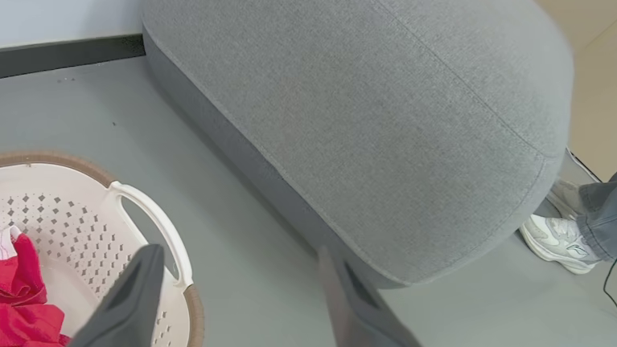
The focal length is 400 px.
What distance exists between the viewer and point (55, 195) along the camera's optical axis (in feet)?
1.086

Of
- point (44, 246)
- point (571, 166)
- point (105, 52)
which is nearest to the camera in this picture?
point (44, 246)

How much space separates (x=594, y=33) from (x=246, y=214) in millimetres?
1850

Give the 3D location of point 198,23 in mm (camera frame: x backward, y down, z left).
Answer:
(-514, -196, 143)

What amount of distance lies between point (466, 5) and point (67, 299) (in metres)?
0.526

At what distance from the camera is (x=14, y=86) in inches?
20.34

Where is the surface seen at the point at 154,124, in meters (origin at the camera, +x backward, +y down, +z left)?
(-0.626, -0.081, 0.250)

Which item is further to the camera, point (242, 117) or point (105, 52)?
point (105, 52)

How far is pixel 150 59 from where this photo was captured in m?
0.613

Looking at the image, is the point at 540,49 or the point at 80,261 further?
the point at 540,49

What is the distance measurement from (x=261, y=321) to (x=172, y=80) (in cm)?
38.1

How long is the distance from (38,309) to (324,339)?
37.0cm

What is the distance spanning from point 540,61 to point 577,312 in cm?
87.5

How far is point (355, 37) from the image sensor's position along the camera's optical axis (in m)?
0.432

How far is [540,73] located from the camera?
0.451 m

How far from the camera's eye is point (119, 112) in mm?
597

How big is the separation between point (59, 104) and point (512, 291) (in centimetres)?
99.3

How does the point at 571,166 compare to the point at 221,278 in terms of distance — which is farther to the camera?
the point at 571,166

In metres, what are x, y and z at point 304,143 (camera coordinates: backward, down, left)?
(-0.498, -0.036, 0.006)

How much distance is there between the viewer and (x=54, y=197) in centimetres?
33.1

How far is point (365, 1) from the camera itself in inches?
16.89

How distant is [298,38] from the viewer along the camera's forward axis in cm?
45.3

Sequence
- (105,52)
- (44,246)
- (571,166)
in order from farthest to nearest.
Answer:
1. (571,166)
2. (105,52)
3. (44,246)
